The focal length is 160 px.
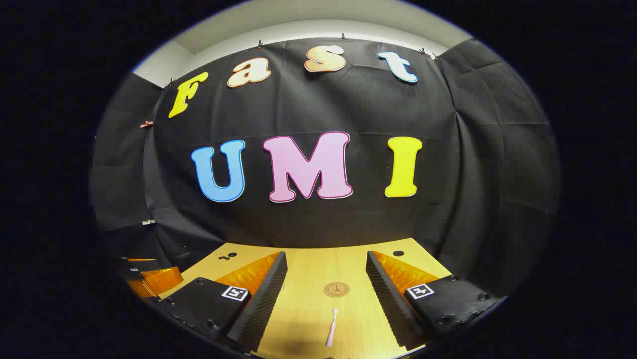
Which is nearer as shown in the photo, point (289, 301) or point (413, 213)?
point (289, 301)

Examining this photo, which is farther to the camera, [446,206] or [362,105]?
[446,206]

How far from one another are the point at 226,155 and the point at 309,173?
0.385m

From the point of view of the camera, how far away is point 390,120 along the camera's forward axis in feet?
1.935

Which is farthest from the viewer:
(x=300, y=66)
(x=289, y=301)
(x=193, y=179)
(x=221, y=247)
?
(x=221, y=247)

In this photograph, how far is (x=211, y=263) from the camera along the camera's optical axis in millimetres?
559

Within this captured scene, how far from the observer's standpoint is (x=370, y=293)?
37.9cm

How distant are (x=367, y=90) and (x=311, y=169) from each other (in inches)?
18.40

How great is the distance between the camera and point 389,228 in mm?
709

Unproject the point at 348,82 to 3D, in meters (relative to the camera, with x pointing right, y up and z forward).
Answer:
(0.125, 0.504, 0.554)

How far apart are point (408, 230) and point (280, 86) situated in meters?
0.993

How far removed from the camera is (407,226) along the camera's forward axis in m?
0.703

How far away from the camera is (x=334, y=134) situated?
60.8 centimetres

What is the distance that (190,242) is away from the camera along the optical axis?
2.246 feet

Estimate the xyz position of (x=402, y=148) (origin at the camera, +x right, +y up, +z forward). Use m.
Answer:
(0.363, 0.174, 0.614)

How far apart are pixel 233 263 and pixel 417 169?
1003 mm

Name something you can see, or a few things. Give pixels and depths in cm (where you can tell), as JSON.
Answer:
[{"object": "round coaster", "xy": [337, 289], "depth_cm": 42.7}, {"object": "toothbrush", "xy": [331, 334]}]

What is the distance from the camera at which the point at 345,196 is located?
67.1 cm
